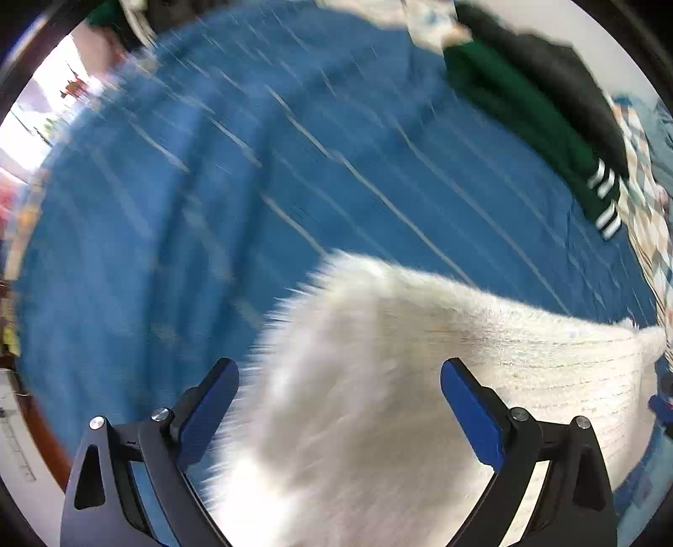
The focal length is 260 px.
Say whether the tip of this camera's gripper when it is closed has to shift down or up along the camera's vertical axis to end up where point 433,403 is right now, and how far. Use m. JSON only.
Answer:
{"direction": "down", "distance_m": 0.030}

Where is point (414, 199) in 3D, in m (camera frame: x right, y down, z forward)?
(0.049, -0.055, 0.155)

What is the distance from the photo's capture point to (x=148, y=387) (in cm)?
12.0

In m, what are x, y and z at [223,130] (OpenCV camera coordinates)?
(-0.092, -0.124, 0.166)

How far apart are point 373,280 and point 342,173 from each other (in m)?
0.077

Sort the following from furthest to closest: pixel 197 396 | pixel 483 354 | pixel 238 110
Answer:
pixel 238 110, pixel 483 354, pixel 197 396

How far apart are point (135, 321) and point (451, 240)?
0.695 feet

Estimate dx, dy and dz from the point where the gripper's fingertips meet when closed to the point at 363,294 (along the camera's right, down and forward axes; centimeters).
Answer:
(1.3, -3.0, 0.5)

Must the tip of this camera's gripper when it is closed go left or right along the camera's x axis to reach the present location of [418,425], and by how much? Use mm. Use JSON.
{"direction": "right", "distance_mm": 43}

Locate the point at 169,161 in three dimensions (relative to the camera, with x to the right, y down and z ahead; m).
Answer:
(-0.136, -0.099, 0.157)

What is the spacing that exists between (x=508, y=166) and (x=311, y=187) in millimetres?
169

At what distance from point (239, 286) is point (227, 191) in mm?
68

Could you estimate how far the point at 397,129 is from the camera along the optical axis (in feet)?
0.579

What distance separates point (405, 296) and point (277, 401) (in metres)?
0.087

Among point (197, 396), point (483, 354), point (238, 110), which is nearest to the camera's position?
point (197, 396)

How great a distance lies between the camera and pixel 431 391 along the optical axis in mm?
125

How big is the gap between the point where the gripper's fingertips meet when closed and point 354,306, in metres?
0.025

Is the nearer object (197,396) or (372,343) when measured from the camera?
(197,396)

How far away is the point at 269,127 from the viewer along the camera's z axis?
16.8cm

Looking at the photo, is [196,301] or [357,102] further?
[357,102]

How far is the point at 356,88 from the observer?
18.6 cm

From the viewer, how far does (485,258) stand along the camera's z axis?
14.6 cm

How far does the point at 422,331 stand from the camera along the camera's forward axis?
0.427 ft

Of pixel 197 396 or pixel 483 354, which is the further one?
pixel 483 354

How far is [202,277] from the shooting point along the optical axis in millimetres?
141

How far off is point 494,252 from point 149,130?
0.315 meters

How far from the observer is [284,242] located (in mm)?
147
